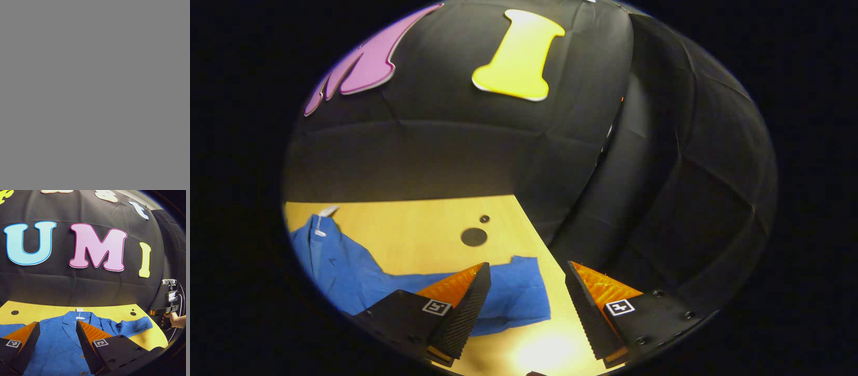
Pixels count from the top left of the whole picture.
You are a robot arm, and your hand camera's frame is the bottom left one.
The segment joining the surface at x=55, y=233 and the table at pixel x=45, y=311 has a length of 54.0 centimeters.
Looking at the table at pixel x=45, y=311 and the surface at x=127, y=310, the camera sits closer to the table at pixel x=45, y=311.
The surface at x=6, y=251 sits 35.9 centimeters from the camera.
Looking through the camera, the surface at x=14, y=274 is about 43.7 centimeters away.
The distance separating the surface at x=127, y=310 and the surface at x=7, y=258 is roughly 93.2 centimeters.
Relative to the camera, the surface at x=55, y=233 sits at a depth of 41.9 centimeters.
